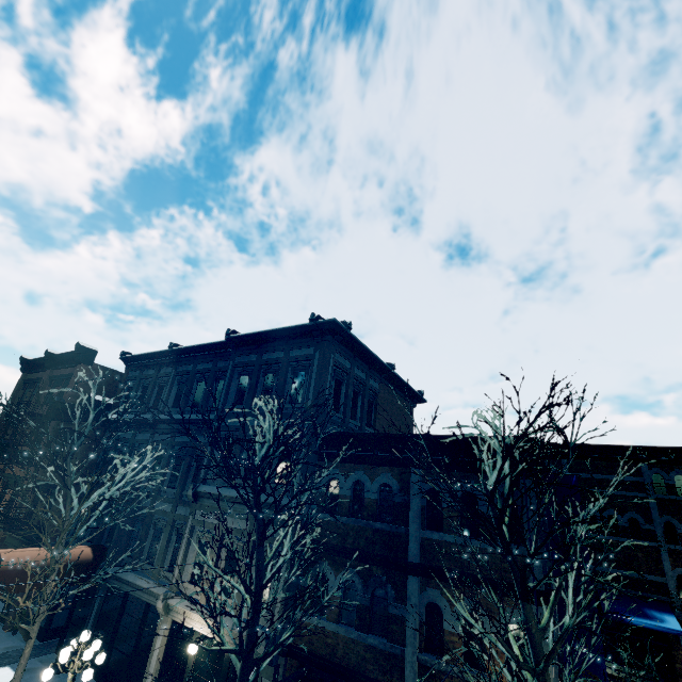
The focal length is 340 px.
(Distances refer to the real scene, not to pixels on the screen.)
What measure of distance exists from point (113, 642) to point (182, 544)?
504 cm

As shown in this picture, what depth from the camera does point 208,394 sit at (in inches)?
667

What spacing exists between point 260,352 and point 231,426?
3.51 m

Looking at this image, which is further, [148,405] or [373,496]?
[148,405]

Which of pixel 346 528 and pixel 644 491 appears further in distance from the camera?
pixel 644 491

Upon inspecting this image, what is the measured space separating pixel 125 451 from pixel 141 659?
935cm

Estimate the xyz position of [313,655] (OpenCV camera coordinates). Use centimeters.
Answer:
(-78, 908, 983)

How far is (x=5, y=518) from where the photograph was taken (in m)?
20.2

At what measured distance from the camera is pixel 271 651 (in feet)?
22.8

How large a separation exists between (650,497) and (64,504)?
1292 inches

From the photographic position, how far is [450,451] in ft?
34.0

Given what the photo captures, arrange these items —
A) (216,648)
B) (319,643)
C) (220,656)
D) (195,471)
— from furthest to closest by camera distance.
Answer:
(195,471) → (220,656) → (319,643) → (216,648)

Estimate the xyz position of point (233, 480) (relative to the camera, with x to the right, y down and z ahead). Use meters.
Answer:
(-2.32, 3.01, 7.39)

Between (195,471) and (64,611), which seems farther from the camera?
(64,611)

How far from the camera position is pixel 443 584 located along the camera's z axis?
29.9 feet

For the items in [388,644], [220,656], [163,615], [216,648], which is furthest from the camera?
[163,615]

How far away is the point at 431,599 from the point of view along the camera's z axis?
9.08 metres

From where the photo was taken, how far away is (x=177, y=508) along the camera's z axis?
14.9 meters

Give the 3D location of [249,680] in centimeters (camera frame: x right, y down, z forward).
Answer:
(-188, 702, 705)

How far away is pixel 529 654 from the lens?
6.26 meters

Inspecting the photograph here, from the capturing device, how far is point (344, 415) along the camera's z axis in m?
14.7

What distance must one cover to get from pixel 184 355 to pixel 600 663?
19.4m

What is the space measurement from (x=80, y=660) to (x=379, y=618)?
7.92 metres
